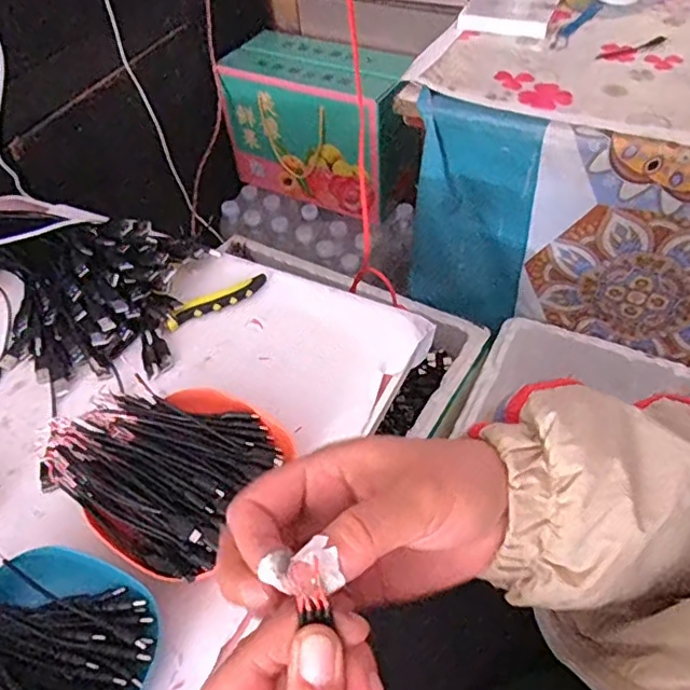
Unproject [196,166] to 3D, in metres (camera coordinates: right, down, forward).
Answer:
(-0.263, -0.317, 1.081)

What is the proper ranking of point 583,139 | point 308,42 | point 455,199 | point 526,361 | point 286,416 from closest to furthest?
point 286,416, point 583,139, point 455,199, point 526,361, point 308,42

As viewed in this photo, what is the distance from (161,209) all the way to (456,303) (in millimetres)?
527

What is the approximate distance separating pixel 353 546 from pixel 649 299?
740 mm

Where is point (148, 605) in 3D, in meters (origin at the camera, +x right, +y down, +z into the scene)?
(-0.127, 0.169, 0.394)

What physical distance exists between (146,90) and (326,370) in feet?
2.12

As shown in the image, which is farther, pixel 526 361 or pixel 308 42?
pixel 308 42

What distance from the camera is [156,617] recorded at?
39.1 cm

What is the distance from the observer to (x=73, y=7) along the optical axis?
793 millimetres

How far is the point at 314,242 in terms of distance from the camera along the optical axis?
3.587 feet

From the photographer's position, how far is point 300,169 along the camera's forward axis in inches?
43.21

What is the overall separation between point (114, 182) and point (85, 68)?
18.3 cm

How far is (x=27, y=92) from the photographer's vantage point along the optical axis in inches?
31.37

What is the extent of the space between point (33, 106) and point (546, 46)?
69.8cm

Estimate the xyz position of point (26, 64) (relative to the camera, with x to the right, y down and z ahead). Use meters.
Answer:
(-0.411, -0.362, 0.784)

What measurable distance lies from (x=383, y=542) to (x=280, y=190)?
1.02 m

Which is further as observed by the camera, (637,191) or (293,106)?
(293,106)

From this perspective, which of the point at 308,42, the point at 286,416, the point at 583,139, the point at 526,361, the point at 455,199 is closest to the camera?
the point at 286,416

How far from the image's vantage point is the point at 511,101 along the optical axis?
75.9cm

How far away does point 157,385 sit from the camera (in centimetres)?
53.2

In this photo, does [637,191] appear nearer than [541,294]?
Yes

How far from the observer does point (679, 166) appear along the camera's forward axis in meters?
0.68

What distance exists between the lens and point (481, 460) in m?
0.27
